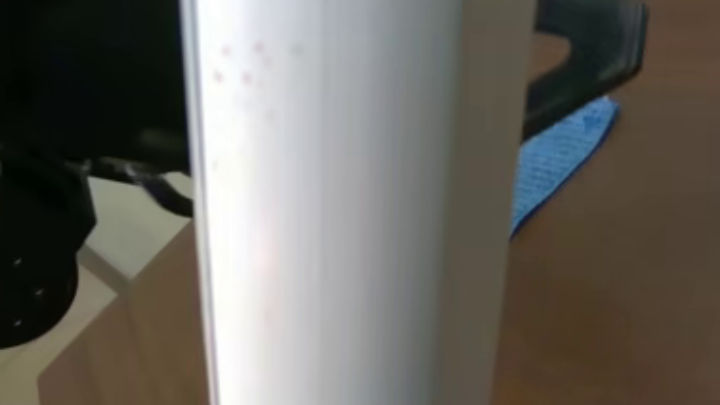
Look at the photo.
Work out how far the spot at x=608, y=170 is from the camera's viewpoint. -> Around 48.5 cm
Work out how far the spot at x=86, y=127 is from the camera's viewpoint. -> Around 13.5 cm
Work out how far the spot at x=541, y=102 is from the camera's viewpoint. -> Around 13.8 cm
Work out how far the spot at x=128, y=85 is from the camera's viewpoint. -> Around 13.7 cm
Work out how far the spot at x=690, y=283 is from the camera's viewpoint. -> Around 38.1 cm
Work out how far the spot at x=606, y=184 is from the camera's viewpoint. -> Around 47.6 cm
